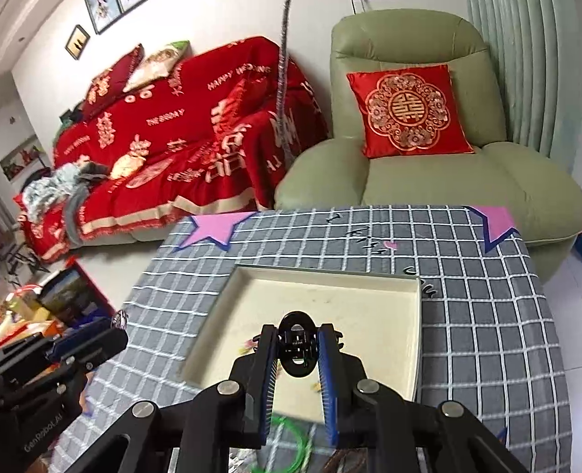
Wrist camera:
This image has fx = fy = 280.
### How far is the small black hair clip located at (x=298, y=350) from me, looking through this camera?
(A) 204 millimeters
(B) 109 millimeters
(B)

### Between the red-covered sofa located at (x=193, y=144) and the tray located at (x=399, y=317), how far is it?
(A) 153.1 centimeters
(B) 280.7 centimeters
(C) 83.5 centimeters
(A)

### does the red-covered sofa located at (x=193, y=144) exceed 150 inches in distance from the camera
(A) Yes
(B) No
(B)

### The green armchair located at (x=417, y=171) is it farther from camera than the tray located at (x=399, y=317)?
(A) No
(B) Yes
(B)

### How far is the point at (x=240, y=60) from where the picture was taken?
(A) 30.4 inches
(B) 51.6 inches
(B)

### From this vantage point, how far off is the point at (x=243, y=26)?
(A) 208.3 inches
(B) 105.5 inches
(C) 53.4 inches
(C)

